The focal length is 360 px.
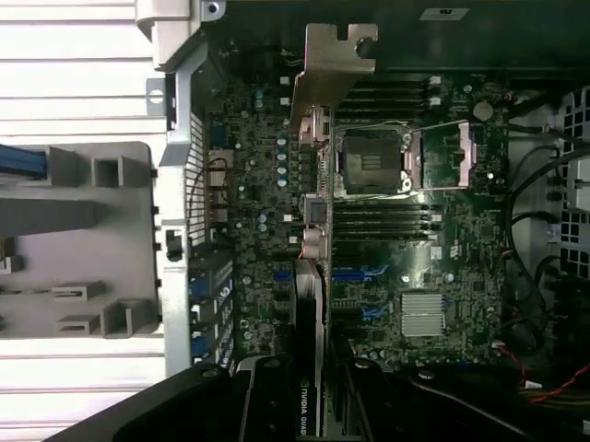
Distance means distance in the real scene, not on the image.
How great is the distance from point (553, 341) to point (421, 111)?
255 mm

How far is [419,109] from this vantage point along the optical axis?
364 millimetres

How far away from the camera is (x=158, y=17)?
219 mm

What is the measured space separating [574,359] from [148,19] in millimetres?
430

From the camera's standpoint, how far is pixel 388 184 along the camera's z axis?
0.37 metres

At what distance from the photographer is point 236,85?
1.206ft

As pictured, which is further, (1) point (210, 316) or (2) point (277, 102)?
(2) point (277, 102)

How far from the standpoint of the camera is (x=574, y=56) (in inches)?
13.05

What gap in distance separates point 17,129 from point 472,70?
48.4 cm

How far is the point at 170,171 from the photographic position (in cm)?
22.3

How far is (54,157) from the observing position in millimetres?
353

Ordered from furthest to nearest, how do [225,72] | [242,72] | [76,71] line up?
[76,71], [242,72], [225,72]

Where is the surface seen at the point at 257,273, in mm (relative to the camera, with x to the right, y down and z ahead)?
(-38, 51, 378)

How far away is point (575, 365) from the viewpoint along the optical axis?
318 mm

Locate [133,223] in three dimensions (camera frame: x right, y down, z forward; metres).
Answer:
(-0.174, -0.002, 0.390)

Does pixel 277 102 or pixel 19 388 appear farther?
pixel 19 388

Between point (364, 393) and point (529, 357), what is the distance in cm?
37.5

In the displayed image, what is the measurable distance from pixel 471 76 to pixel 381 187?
14.5cm

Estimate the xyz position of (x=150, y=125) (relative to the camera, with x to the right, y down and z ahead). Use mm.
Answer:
(-154, -107, 389)

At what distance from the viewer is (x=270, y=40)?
29.7 cm

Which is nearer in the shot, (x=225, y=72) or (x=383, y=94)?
(x=225, y=72)

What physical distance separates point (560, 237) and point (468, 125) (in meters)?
0.18

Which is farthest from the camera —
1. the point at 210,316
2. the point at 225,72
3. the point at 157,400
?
the point at 225,72
